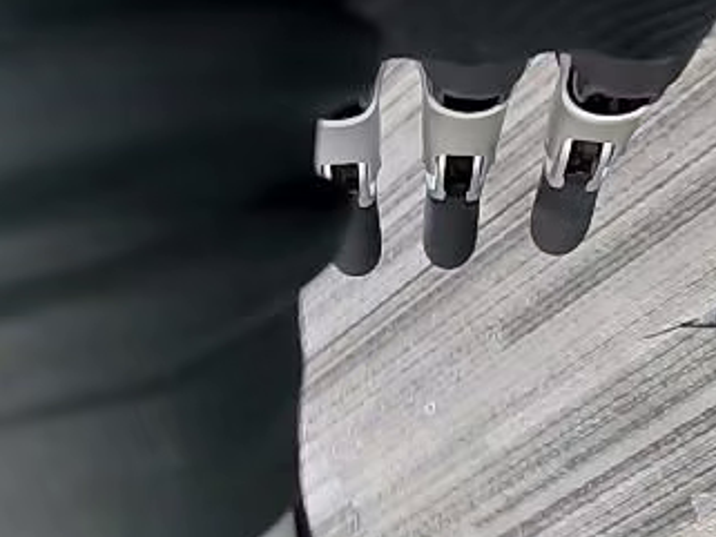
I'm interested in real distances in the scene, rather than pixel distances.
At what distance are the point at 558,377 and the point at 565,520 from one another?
12.8 centimetres

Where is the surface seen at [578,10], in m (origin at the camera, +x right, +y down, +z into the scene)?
(0.028, -0.033, 0.087)

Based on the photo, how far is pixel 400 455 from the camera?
66.0 centimetres

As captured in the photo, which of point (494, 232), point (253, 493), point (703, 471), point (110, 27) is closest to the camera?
point (110, 27)

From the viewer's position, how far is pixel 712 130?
556 millimetres

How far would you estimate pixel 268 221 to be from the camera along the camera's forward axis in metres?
0.060

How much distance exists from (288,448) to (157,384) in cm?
2.0

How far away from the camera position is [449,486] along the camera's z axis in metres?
0.633

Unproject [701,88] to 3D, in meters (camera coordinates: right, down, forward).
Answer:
(0.290, -0.152, 0.562)

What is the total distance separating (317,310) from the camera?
28.08 inches

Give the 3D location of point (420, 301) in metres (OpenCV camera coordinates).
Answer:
(0.062, 0.033, 0.661)

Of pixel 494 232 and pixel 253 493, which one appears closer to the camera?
pixel 253 493

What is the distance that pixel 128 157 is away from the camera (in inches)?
1.93

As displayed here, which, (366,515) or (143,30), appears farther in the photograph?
(366,515)

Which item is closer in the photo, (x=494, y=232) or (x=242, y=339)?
(x=242, y=339)

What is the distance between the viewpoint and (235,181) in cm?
5.5

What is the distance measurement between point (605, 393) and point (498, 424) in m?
0.102

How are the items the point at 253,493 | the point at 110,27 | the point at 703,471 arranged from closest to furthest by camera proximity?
the point at 110,27
the point at 253,493
the point at 703,471

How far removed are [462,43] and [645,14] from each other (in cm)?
2.5

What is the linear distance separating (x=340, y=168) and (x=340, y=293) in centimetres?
55.6

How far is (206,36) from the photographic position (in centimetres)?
4.8

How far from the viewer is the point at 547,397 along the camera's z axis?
0.599m

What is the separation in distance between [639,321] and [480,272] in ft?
0.487
